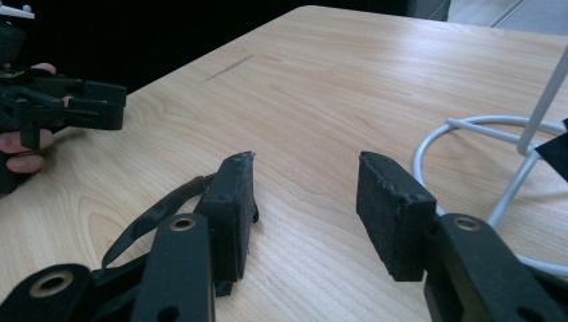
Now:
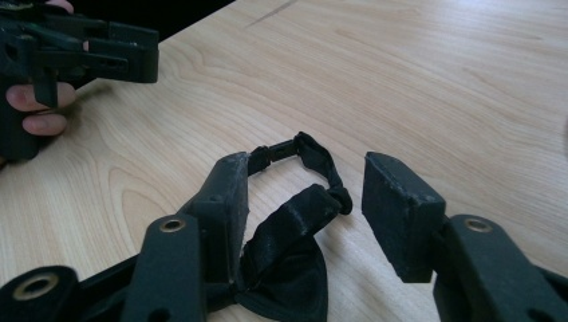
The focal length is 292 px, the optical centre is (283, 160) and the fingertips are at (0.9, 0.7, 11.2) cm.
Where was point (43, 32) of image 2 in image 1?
[33, 95]
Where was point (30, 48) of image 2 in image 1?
[23, 108]
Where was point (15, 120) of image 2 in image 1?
[1, 160]
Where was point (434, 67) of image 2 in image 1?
[337, 115]
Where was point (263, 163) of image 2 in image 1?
[201, 188]
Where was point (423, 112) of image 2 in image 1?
[323, 148]
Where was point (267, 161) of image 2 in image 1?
[204, 187]
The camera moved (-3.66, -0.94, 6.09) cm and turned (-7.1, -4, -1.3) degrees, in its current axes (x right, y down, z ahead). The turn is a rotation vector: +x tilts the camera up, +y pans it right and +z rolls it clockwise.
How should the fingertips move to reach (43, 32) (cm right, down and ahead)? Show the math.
Same point in image 1: (33, 95)
Lens distortion: small
Without the rotation = (33, 95) rotated by (7.1, 4, 1.3) degrees = (60, 55)
Shift in y = 55 - 32 = 23 px
Pixels from centre = 55 - 160 = -105 px
Depth = (focal length * move down - pixels from centre * move ahead) / shift = (292 * (-0.94) - (-105) * 6.09) / 23 = (-274.48 - (-639.45)) / 23 = 364.97 / 23 = 15.9 cm
Right of the camera = (x - centre x) * depth / focal length = (43 - 283) * 15.9 / 292 = -13.1 cm
Down from the camera = (y - centre y) * depth / focal length = (32 - 160) * 15.9 / 292 = -7.0 cm
From the fingertips = (right, down, depth) - fingertips = (-13.1, -7.0, 15.9) - (0.9, 0.7, 11.2) = (-14.0, -7.7, 4.7) cm
Between the fingers? no
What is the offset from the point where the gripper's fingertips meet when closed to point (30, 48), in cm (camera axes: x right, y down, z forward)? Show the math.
Same point in image 1: (23, 108)
Lens distortion: small
Without the rotation = (23, 108) rotated by (7.1, 4, 1.3) degrees = (52, 68)
Shift in x = 52 - 30 = 22 px
Pixels from centre = 52 - 283 = -231 px
Depth = (focal length * move right - pixels from centre * move ahead) / shift = (292 * (-3.66) - (-231) * 6.09) / 22 = (-1068.72 - (-1406.79)) / 22 = 338.07 / 22 = 15.4 cm
Right of the camera: about -13.5 cm
Down from the camera: about -6.0 cm
From the fingertips = (right, down, depth) - fingertips = (-13.5, -6.0, 15.4) - (0.9, 0.7, 11.2) = (-14.4, -6.7, 4.2) cm
Between the fingers? no
